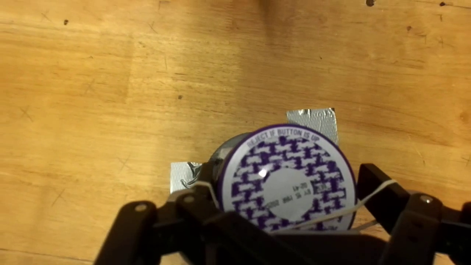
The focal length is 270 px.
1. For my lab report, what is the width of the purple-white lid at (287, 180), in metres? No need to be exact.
0.06 metres
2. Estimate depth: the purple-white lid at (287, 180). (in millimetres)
124 millimetres
